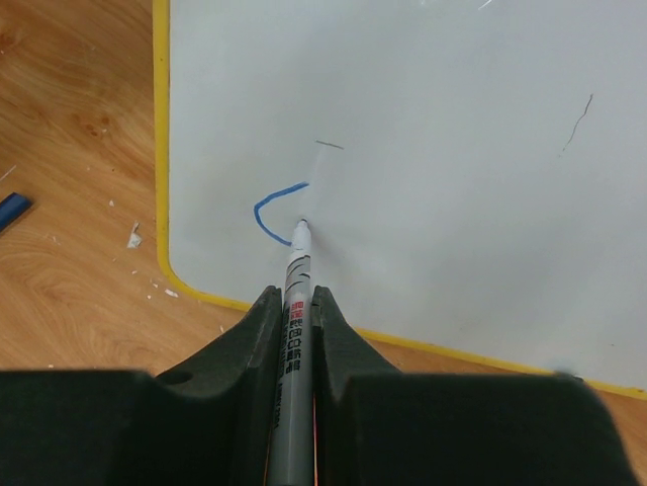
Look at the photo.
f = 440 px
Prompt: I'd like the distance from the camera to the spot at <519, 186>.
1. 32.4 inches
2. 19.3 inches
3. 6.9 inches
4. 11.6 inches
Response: 3

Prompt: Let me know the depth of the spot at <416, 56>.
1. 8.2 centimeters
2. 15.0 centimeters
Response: 2

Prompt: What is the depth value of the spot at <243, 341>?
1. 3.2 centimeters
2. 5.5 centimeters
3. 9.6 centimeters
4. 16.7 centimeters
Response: 3

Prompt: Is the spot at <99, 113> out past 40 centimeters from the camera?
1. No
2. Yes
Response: 1

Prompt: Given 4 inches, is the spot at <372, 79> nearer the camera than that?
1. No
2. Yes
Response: 1

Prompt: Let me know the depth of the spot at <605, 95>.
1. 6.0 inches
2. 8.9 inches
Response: 1

